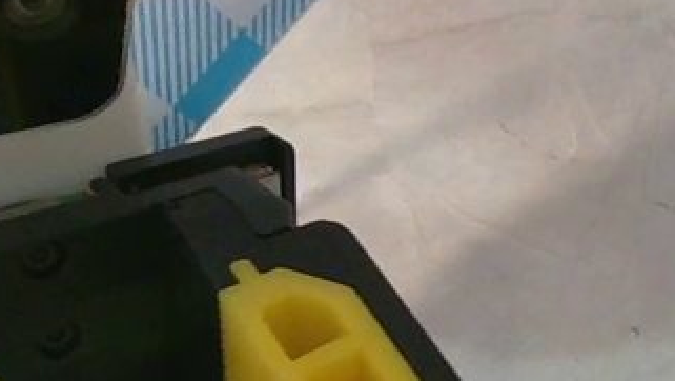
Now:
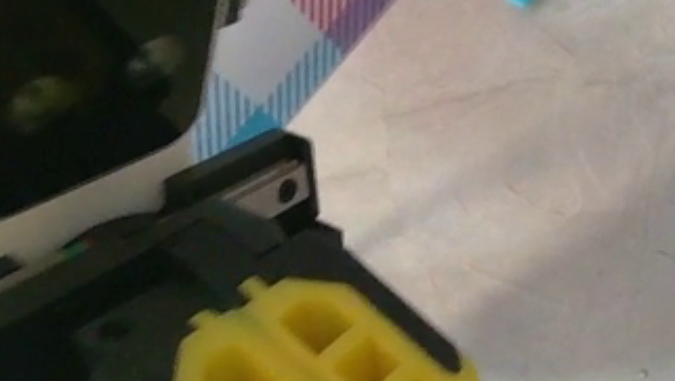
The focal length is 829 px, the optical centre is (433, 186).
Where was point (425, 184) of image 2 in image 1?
[413, 119]
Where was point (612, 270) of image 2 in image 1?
[607, 220]
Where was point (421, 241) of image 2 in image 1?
[406, 179]
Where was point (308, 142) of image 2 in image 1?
moved
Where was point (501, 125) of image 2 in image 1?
[496, 59]
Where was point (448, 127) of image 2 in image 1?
[440, 59]
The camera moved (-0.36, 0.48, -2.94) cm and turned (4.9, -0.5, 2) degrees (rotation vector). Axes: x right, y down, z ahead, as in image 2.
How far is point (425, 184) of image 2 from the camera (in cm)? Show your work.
Match in image 1: (413, 119)
Lens distortion: small
Corrected for the turn = (413, 119) rotated by (-4.9, 0.5, -2) degrees = (419, 191)
Disparity in y = 191 - 184 = 7 px, too small to triangulate
Depth by eye: about 54.4 cm
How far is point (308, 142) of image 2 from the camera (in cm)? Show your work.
Match in image 1: it moved, so can't triangulate
Depth by eye: about 19.2 cm
